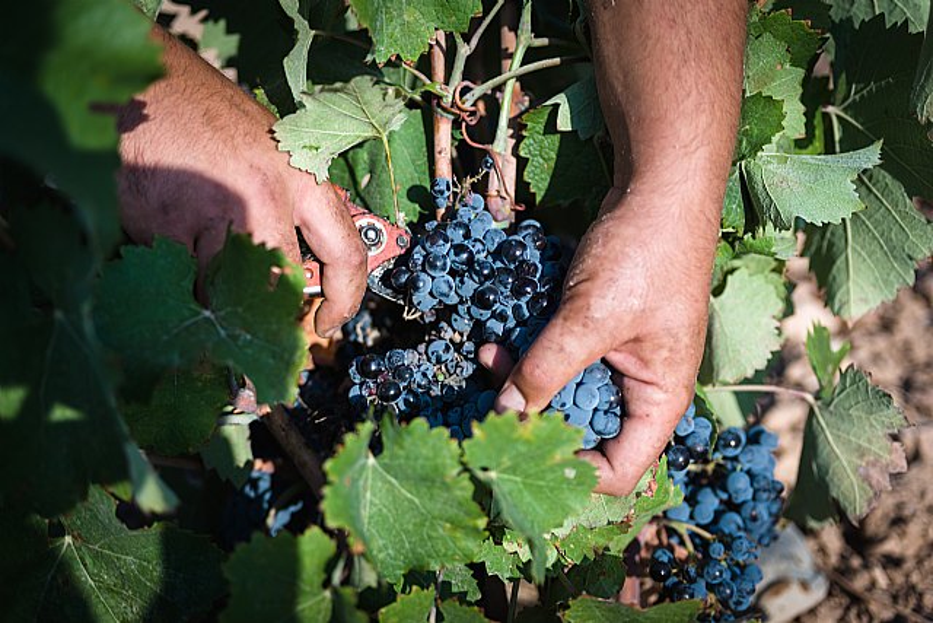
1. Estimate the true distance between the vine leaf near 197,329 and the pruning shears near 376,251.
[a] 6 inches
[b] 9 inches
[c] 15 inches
[a] 6 inches
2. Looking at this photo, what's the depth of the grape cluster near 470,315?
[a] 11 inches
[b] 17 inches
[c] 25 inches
[c] 25 inches
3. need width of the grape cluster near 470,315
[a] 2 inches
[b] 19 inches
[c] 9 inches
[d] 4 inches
[d] 4 inches
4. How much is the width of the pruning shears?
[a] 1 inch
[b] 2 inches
[b] 2 inches
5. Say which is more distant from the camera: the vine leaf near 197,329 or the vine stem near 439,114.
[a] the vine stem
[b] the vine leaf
[a] the vine stem
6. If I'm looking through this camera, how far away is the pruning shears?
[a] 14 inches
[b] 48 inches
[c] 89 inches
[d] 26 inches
[d] 26 inches
